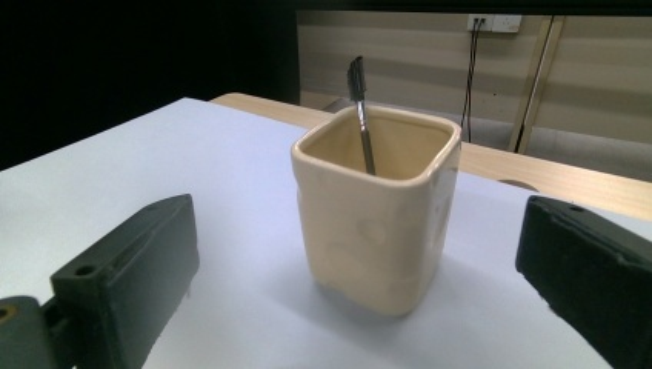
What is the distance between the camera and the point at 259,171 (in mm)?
377

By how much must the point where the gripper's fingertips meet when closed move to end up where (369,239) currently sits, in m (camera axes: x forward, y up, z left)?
(0.065, -0.023, -0.015)

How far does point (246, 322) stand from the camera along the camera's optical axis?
223 millimetres

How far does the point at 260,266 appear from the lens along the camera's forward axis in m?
0.261

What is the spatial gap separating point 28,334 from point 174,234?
3.1 centimetres

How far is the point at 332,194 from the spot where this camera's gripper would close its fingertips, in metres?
0.064

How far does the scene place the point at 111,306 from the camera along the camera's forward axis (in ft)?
0.188

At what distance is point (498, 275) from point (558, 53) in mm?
1231

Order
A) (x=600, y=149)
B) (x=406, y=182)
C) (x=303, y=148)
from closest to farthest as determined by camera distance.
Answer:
(x=406, y=182) < (x=303, y=148) < (x=600, y=149)

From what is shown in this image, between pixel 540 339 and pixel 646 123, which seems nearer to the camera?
pixel 540 339

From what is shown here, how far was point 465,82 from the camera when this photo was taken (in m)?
1.329

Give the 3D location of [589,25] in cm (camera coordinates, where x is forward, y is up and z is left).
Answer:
(105.0, 50.1, -83.7)

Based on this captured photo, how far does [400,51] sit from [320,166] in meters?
1.391

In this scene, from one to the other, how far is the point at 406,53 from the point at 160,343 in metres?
1.423

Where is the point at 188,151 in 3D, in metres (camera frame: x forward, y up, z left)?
(0.431, 0.042, 0.177)

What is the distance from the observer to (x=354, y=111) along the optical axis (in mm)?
228

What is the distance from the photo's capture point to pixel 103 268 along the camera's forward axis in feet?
0.190

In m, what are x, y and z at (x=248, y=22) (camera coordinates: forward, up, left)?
(1.125, 0.546, 0.261)

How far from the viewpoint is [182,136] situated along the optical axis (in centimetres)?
47.1

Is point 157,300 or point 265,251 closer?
point 157,300

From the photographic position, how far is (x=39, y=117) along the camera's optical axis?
762 millimetres

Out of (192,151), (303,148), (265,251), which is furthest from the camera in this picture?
(192,151)

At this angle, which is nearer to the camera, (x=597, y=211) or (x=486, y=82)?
(x=597, y=211)

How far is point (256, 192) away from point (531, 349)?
10.15 inches

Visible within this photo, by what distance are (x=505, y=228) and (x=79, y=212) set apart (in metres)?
0.406

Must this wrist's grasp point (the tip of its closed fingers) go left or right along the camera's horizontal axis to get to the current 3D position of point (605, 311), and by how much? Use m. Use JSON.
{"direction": "right", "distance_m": 0.045}

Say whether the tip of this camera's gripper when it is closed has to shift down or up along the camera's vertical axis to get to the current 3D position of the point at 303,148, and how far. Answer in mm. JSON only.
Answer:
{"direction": "up", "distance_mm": 27}
